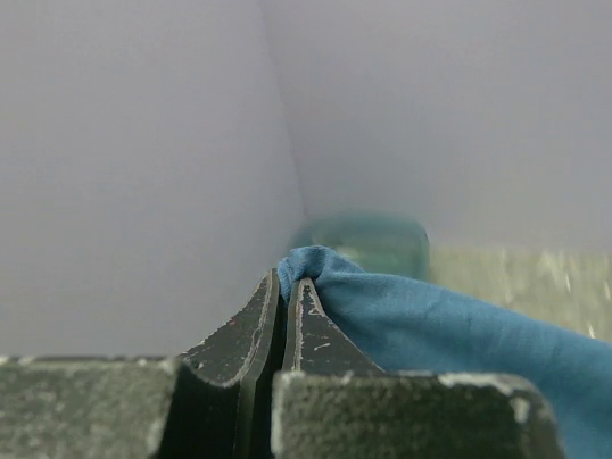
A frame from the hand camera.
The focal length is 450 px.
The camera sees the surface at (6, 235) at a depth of 32 cm.
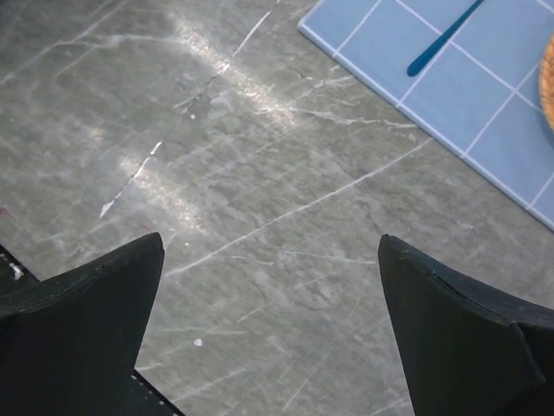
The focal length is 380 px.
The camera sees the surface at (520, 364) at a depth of 6 cm.
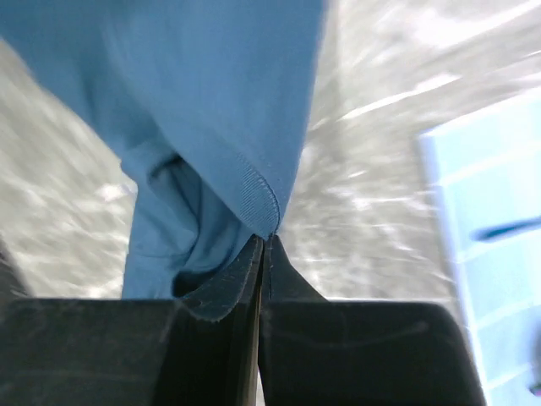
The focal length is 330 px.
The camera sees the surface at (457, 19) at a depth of 28 cm.
